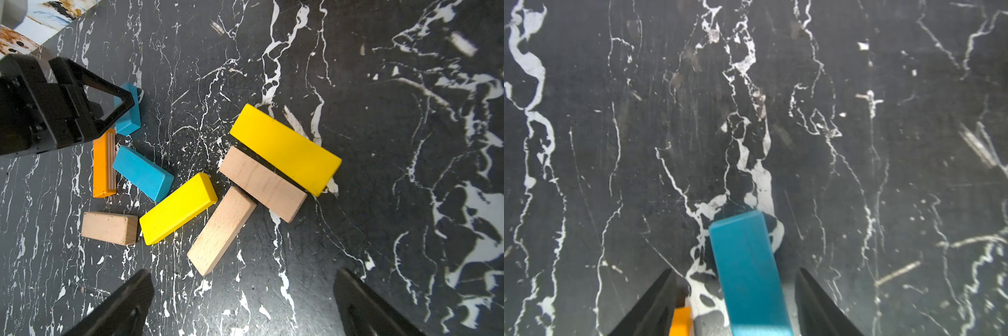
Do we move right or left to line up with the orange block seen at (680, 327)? Hmm, left.
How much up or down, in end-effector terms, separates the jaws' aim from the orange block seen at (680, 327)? About 0.026 metres down.
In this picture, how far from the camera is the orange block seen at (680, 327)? About 0.100 metres from the camera.
